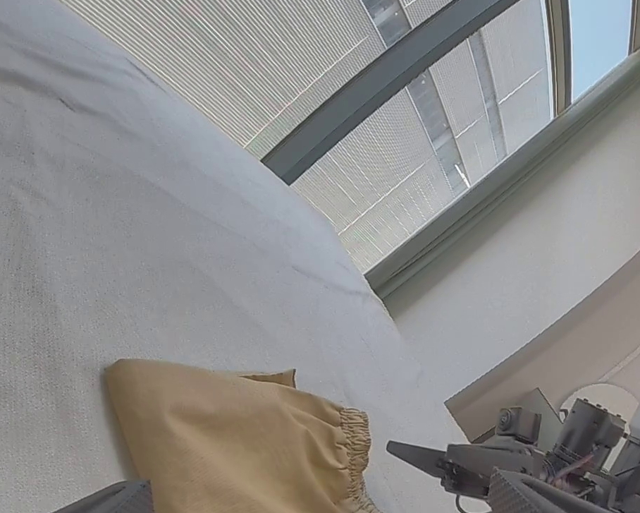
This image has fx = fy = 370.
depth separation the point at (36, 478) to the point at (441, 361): 183 centimeters
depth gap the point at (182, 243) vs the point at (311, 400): 9 centimeters
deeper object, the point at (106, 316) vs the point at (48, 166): the point at (48, 166)
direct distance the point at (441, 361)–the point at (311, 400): 183 centimeters
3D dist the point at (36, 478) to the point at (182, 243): 32 centimeters
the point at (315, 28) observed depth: 122 centimeters
